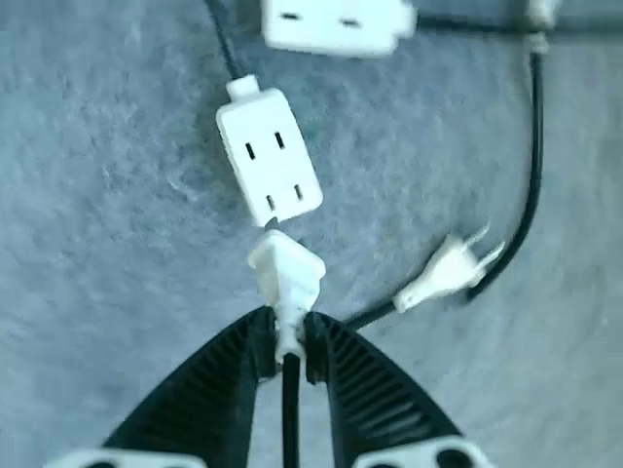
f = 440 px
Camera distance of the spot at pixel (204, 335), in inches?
8.5 in
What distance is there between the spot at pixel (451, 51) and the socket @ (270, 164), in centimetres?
9.1 cm
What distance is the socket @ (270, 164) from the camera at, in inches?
6.8 in
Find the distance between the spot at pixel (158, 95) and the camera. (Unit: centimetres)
17.9 cm
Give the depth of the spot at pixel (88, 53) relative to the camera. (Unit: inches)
6.7 in
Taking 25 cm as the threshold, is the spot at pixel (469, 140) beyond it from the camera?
No
